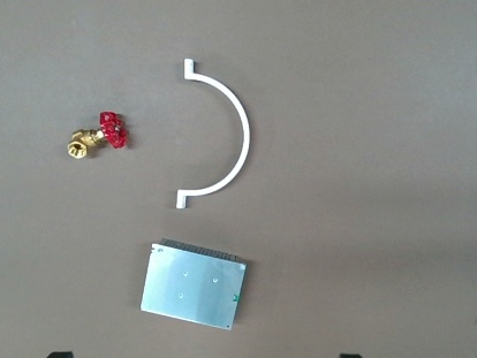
If this image loads line by line from the bottom up, which of the white curved bracket or the red valve appears on screen first? the white curved bracket
If the picture loses rows of pixels from its top, does the red valve outlast the white curved bracket? no
